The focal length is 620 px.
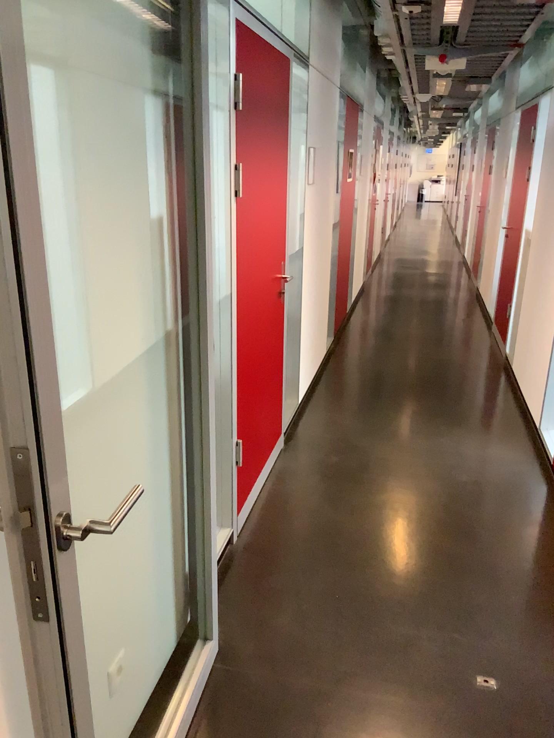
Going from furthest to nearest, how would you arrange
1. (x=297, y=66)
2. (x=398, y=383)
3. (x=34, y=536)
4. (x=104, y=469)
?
(x=398, y=383) → (x=297, y=66) → (x=104, y=469) → (x=34, y=536)

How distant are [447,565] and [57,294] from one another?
81.4 inches

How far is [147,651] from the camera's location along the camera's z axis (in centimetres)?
180

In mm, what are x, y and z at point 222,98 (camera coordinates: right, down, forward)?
(-156, -766, 1790)

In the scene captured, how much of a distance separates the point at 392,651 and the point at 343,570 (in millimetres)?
462

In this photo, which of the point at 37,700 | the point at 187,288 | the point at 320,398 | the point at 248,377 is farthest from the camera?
the point at 320,398

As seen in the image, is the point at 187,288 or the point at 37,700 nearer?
the point at 37,700

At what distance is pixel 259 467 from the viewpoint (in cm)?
312

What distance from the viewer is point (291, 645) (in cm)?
216

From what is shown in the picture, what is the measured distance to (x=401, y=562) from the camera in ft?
8.61

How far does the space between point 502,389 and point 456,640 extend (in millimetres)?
2739

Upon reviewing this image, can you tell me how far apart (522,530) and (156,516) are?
73.4 inches

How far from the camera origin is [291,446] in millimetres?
3662

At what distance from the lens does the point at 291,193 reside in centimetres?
332

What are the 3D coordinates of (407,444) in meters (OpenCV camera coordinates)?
(0.80, 0.51, 3.74)

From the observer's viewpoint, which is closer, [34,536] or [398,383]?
[34,536]

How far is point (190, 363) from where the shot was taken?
1.75 metres

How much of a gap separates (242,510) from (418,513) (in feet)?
2.82

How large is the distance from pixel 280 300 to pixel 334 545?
1.28m

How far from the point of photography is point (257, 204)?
8.59 ft

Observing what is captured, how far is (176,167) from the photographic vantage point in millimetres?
1576

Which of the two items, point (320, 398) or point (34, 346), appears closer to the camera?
point (34, 346)

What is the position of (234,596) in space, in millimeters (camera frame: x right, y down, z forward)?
(-165, 923, 2404)
